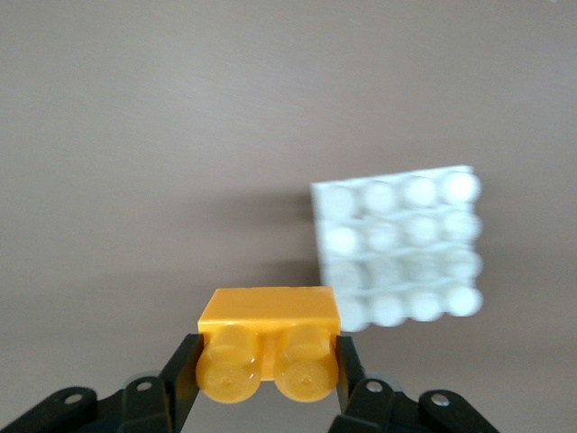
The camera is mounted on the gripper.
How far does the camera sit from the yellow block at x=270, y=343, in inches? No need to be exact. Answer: 6 in.
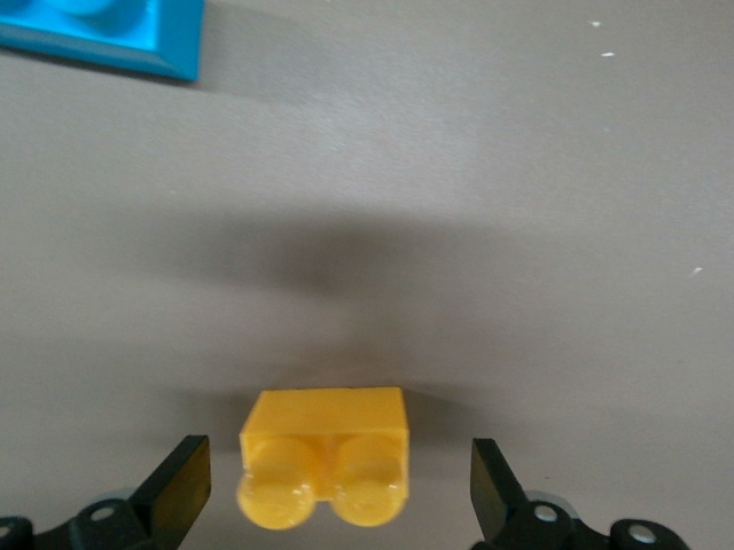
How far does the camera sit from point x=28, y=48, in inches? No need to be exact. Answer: 6 in.
